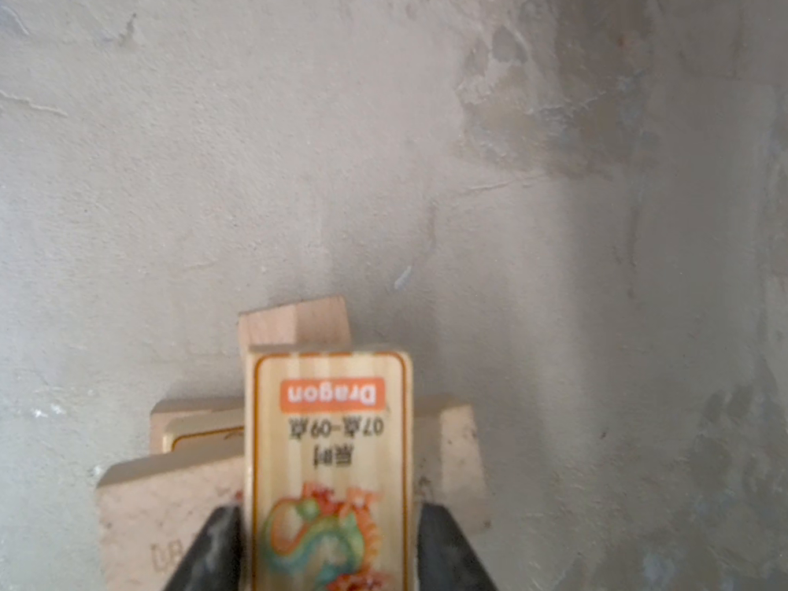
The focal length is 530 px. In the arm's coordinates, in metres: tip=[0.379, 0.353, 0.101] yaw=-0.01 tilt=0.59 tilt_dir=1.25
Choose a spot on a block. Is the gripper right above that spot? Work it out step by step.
Block: pixel (331, 527)
Where the gripper would land: (324, 546)
Error right in the image: about 0.000 m
Error up in the image: about 0.005 m
Image right, in the arm's axes = (cos(yaw), sin(yaw)) = (cos(-0.01), sin(-0.01)) = (1.000, -0.010)
Image up, in the arm's axes = (-sin(yaw), cos(yaw)) = (0.010, 1.000)
Move = error right * image right + error up * image up = 0.000 * (1.000, -0.010) + 0.005 * (0.010, 1.000) = (0.000, 0.005) m
New position = tip + move = (0.379, 0.353) + (0.000, 0.005) = (0.379, 0.358) m
Length of the move = sqrt(0.000^2 + 0.005^2) = 0.005 m
Lined up (within 0.02 m)? 0.005 < 0.02, so yes
